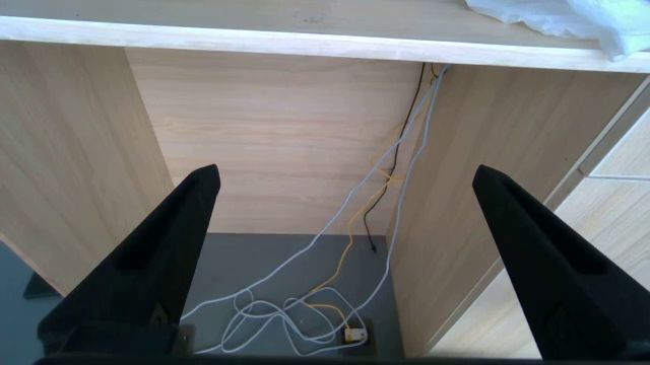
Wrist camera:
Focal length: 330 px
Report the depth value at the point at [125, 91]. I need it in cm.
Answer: 78.7 cm
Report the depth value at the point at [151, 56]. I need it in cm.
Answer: 79.2 cm
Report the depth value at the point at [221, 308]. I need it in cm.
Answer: 110.8 cm
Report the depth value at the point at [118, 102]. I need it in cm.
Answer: 76.0 cm
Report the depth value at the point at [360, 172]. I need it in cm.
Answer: 107.0 cm
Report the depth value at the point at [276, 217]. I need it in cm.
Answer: 122.2 cm
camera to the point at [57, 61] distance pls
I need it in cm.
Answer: 57.8 cm
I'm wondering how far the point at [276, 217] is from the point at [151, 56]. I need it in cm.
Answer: 64.2 cm
